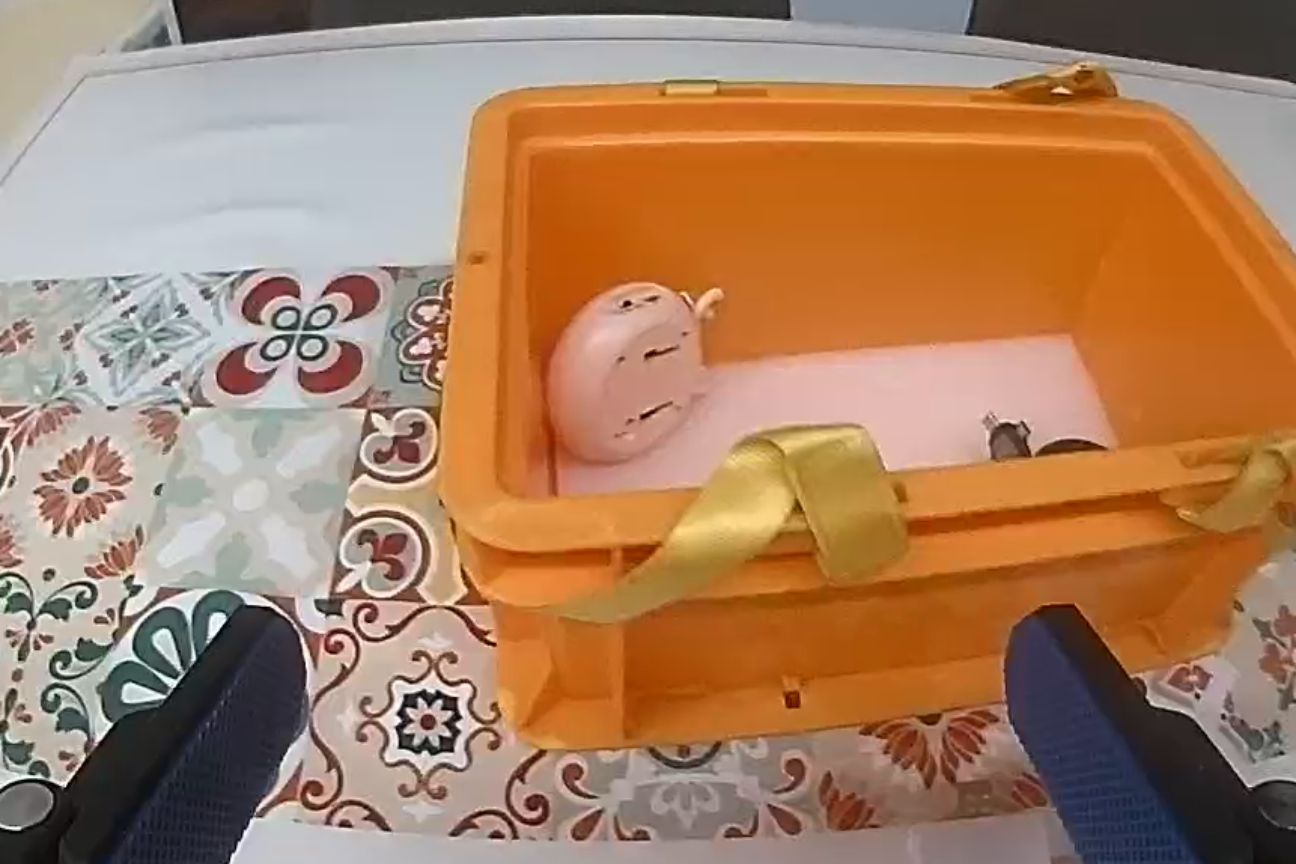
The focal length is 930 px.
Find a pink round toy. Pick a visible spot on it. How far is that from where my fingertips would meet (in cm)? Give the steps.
Where the fingertips would meet: at (653, 602), depth ≈ 13.1 cm
Pink round toy: at (634, 369), depth ≈ 34.2 cm
Ahead = object depth - fingertip depth = 34.2 - 13.1 = 21.1 cm
Right of the fingertips ≈ -0.7 cm
Down from the fingertips ≈ -3.2 cm
Straight-line distance = √(ahead² + right² + down²) = √(21.1² + (-0.7)² + (-3.2)²) = 21.4 cm
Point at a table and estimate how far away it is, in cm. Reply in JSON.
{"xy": [184, 121], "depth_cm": 58.6}
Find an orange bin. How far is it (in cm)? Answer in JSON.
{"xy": [906, 632], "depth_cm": 28.8}
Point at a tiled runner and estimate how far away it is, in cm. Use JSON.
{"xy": [63, 482], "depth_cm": 37.0}
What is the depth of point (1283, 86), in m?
0.703
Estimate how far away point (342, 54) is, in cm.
65.0
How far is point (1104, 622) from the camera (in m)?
0.310
